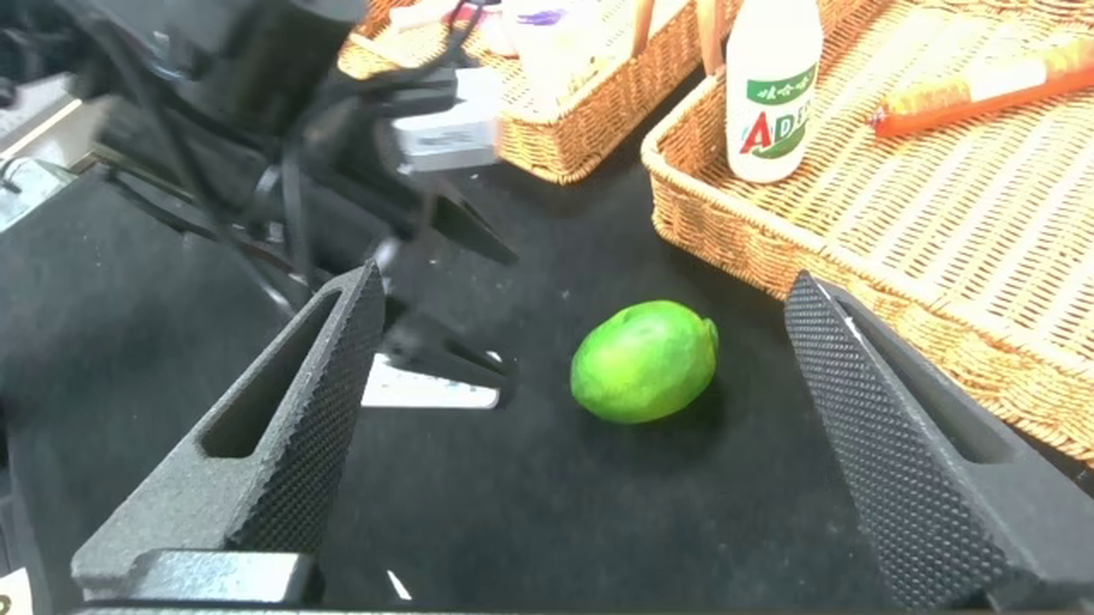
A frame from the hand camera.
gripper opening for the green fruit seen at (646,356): 7.6 cm
